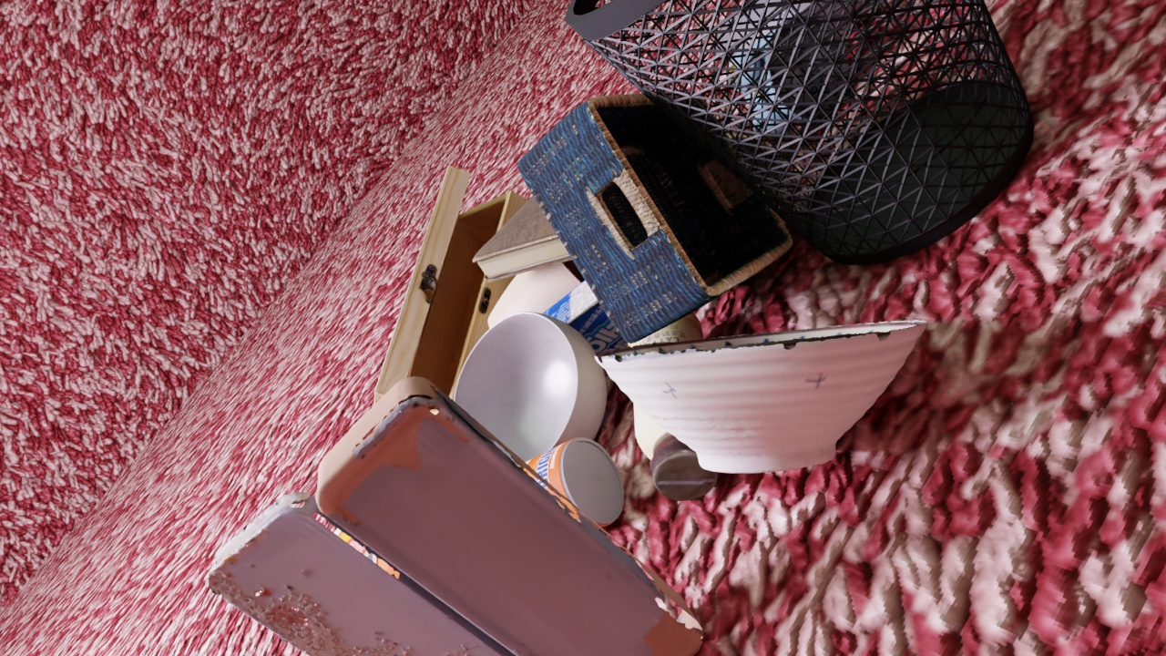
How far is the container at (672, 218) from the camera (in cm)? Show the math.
Edge pixels: (589, 99), (716, 297)
True size ≈ 16.4 cm
Apparent size = √((716 - 589)² + (297 - 99)²) = 235 px
Focal length ≈ 840 px
Depth = focal length × true size / apparent size = 840 × 16.4 / 235 = 58.6 cm
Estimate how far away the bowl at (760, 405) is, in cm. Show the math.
Edge pixels: (597, 359), (925, 326)
True size ≈ 18.2 cm
Apparent size = √((925 - 597)² + (359 - 326)²) = 330 px
Depth = focal length × true size / apparent size = 840 × 18.2 / 330 = 46.3 cm
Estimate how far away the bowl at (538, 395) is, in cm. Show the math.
Edge pixels: (480, 337), (595, 436)
True size ≈ 12.2 cm
Apparent size = √((595 - 480)² + (436 - 337)²) = 152 px
Depth = focal length × true size / apparent size = 840 × 12.2 / 152 = 67.4 cm
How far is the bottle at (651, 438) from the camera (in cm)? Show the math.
Edge pixels: (663, 327), (680, 500)
True size ≈ 11.8 cm
Apparent size = √((680 - 663)² + (500 - 327)²) = 174 px
Depth = focal length × true size / apparent size = 840 × 11.8 / 174 = 57.0 cm
